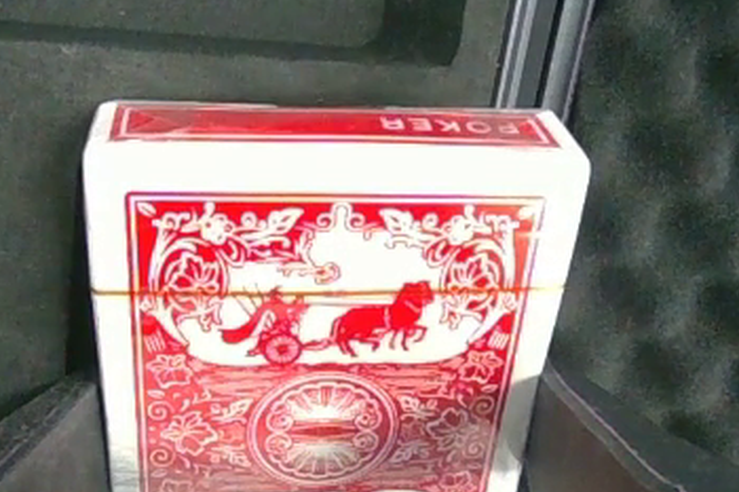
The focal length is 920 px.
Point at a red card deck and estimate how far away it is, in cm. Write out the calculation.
Location: (330, 243)
Endpoints: (102, 366), (541, 366)
Size in the image = 541 − 102 = 439 px
True size ≈ 6.2 cm
Depth = focal length × true size ÷ size in the image = 920 × 6.2 ÷ 439 = 13.0 cm
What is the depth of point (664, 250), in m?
0.194
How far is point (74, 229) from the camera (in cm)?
12.8
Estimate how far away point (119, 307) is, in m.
0.121
